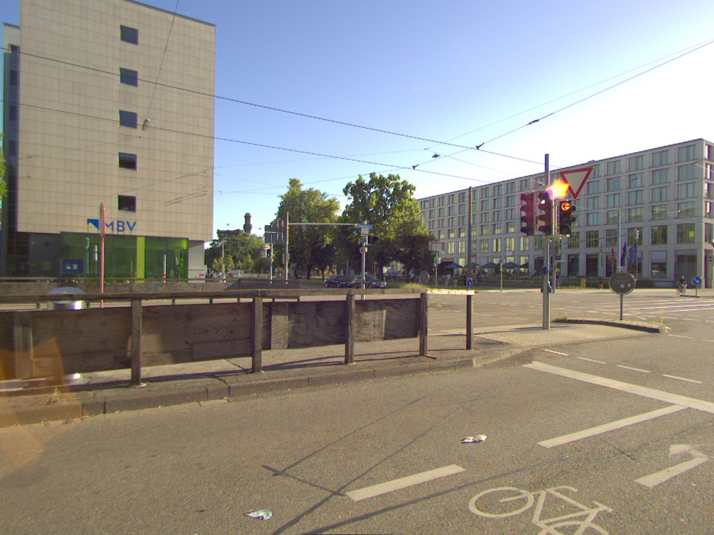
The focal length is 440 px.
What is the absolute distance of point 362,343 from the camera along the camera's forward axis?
8.23 m

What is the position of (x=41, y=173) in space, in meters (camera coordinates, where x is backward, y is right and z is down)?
(-32.34, -23.63, -6.77)

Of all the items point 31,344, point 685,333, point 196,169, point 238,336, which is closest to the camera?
point 31,344

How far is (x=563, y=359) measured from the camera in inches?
301

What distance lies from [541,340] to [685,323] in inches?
272

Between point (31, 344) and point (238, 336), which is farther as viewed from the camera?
point (238, 336)

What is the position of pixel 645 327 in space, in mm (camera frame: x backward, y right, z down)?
(-11517, 7429, 1505)

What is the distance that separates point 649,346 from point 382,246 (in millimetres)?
53253

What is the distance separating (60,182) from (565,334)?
36401mm

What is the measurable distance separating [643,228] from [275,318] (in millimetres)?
88204

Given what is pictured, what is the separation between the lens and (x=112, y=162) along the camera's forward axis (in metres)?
34.8

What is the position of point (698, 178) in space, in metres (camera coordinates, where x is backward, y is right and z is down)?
(-71.14, 54.11, -13.53)

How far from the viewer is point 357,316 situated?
21.7 ft

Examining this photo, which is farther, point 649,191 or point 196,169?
point 649,191

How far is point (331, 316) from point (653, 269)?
86549mm

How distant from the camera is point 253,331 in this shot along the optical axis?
5.68m

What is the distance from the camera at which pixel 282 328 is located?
596cm

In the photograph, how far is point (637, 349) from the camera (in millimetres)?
8626

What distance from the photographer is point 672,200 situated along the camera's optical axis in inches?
2920

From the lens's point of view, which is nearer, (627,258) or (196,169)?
(196,169)

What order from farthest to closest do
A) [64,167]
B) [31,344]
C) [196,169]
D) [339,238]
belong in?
[339,238] → [196,169] → [64,167] → [31,344]

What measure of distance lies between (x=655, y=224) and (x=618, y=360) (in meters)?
82.8

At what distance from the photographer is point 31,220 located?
1260 inches
